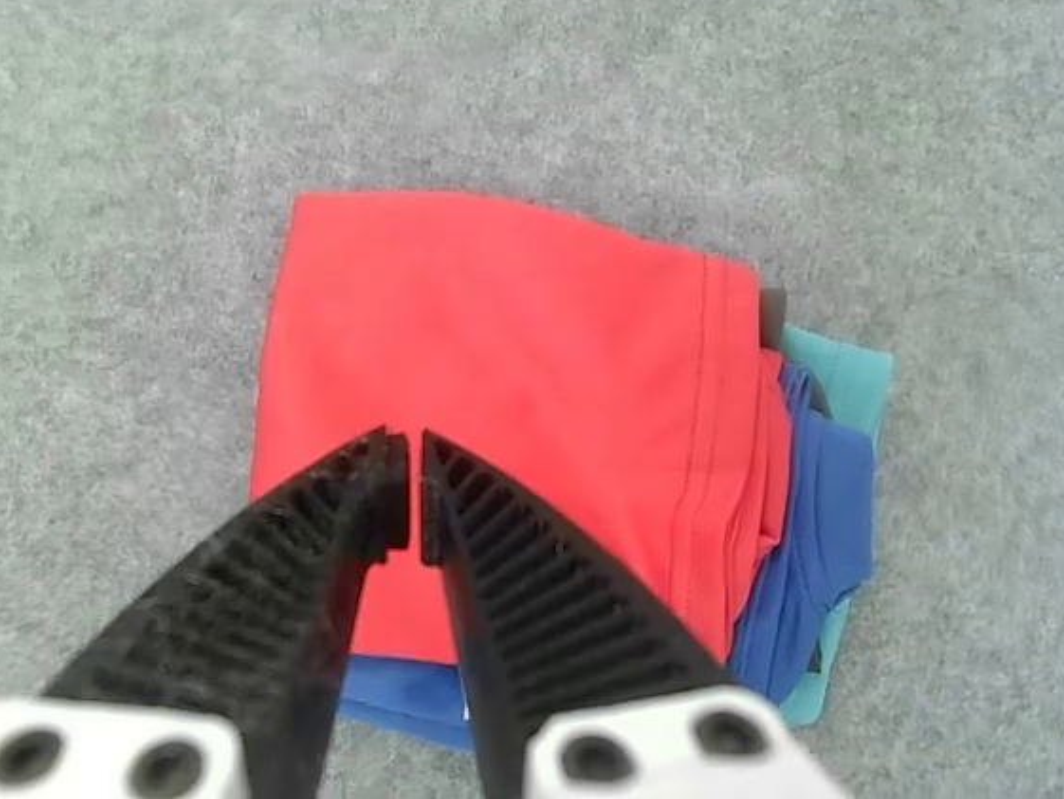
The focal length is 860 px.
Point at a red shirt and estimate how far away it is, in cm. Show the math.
Position in the image: (495, 344)
Endpoints: (274, 301), (786, 480)
Span in pixels = √((786 − 274)² + (480 − 301)²) = 542 px
True span ≈ 17.3 cm
Depth = focal length × true span / span in pixels = 860 × 17.3 / 542 = 27.5 cm
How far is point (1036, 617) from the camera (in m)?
0.347
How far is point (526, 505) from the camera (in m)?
0.118
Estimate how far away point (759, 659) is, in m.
0.271
